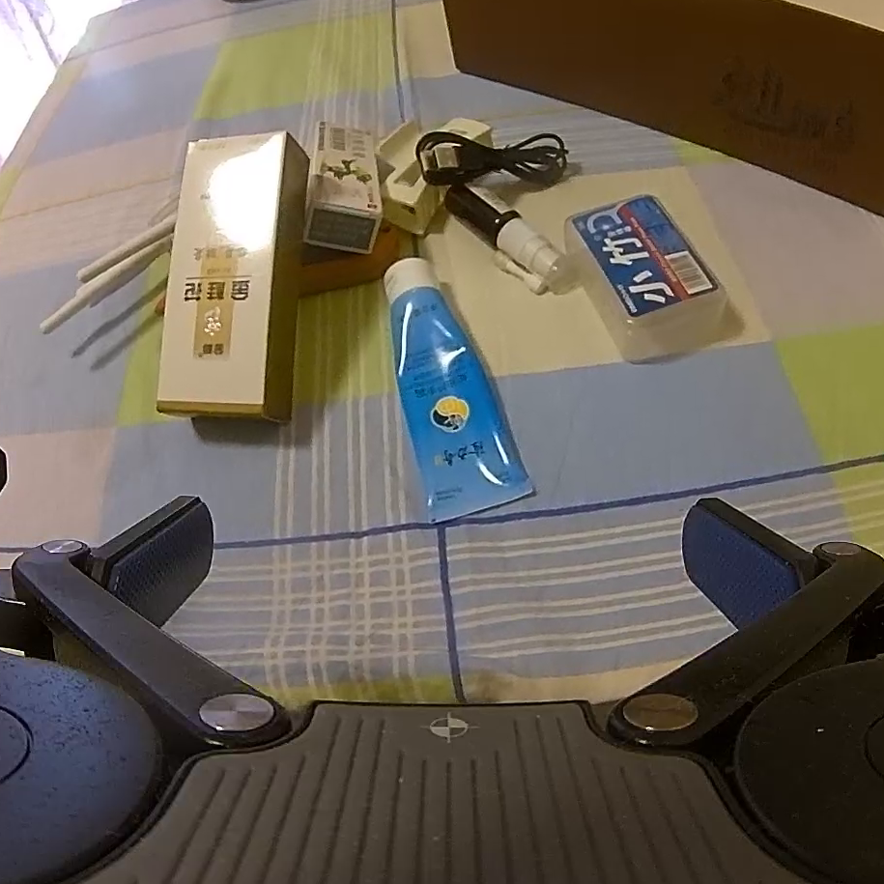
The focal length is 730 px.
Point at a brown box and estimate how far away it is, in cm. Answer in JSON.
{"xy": [757, 22], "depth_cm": 34.3}
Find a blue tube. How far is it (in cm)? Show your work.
Position in the image: (462, 445)
Opposite edges: (400, 398), (485, 372)
Apparent size = √((485 − 400)² + (398 − 372)²) = 89 px
True size ≈ 4.2 cm
Depth = focal length × true size / apparent size = 730 × 4.2 / 89 = 34.4 cm
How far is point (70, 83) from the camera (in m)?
0.659
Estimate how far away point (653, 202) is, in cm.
36.7
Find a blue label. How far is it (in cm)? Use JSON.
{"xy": [650, 267], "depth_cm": 33.7}
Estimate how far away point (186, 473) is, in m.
0.339
